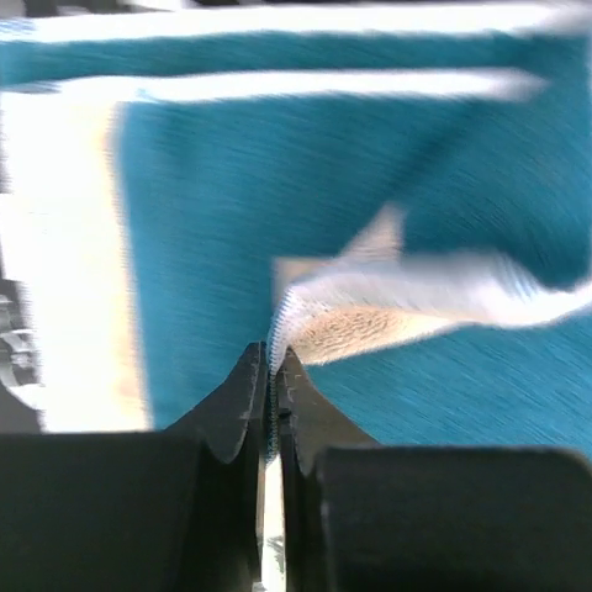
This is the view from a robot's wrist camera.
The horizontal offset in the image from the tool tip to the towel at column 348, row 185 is 2.3 cm right.
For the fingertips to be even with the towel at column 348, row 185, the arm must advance 4.3 cm.
